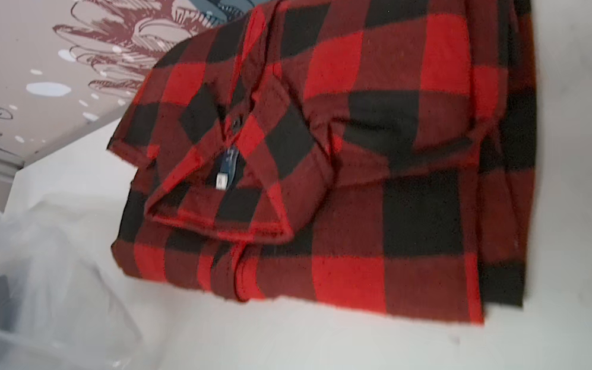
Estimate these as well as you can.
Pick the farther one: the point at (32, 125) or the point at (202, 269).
The point at (32, 125).

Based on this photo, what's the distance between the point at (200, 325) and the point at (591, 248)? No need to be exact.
24 cm.

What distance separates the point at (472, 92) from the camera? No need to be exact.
19 cm.

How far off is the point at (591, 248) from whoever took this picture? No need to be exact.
16 cm.

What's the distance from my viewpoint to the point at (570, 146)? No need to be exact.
17 cm.

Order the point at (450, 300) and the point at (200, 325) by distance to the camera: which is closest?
The point at (450, 300).

